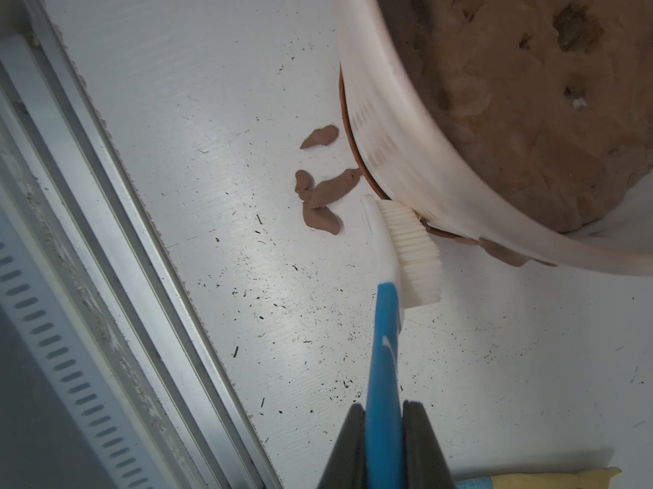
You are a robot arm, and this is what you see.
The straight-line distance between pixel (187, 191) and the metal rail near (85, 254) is 9.4 centimetres.
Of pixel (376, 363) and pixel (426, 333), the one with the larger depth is pixel (426, 333).
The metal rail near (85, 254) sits 25.0 centimetres from the camera.
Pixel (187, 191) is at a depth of 24.2 centimetres.
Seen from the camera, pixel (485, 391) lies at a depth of 26.1 centimetres.
